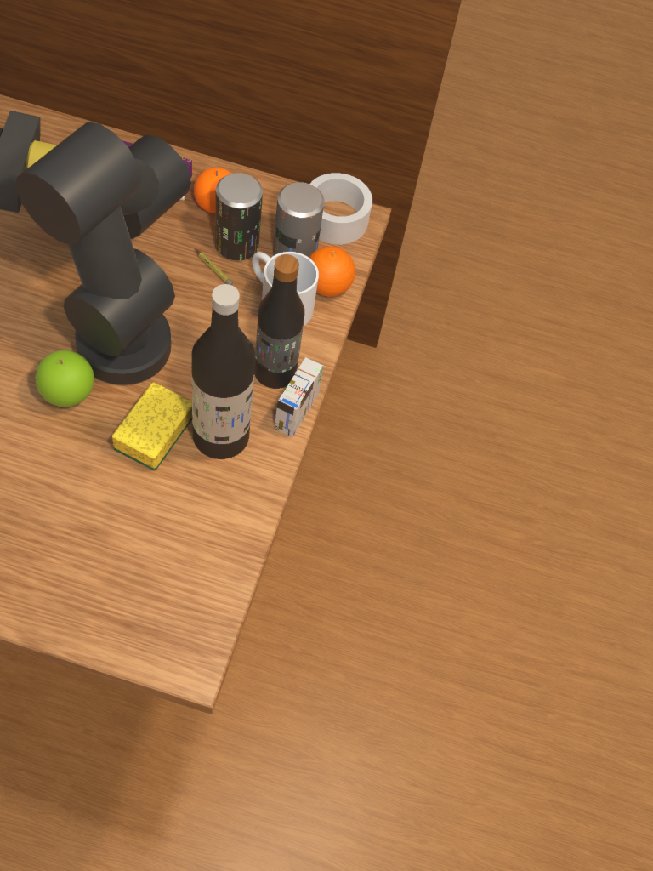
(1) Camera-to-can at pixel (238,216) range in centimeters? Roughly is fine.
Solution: I'd estimate 150 centimeters.
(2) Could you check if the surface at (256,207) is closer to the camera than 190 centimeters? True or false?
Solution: True.
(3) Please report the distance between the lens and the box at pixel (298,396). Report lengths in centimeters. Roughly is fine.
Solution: Approximately 139 centimeters.
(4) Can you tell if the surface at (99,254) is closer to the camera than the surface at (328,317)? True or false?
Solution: True.
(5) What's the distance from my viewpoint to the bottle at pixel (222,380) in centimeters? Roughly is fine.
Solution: Maybe 126 centimeters.
